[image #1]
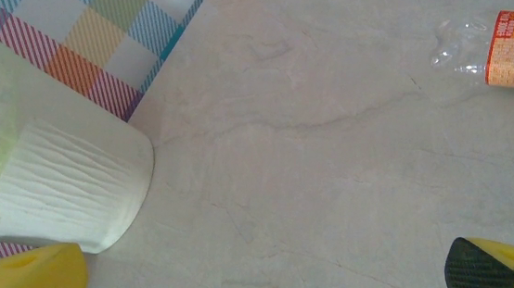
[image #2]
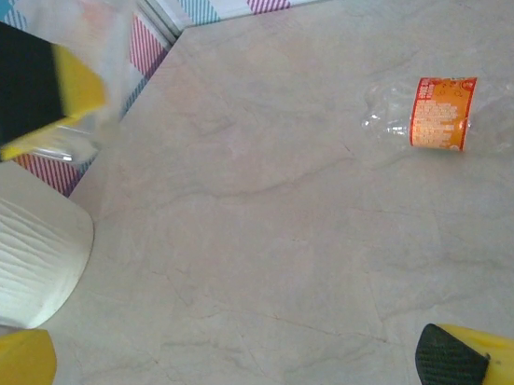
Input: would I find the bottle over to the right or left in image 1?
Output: right
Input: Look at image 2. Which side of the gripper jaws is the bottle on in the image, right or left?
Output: right
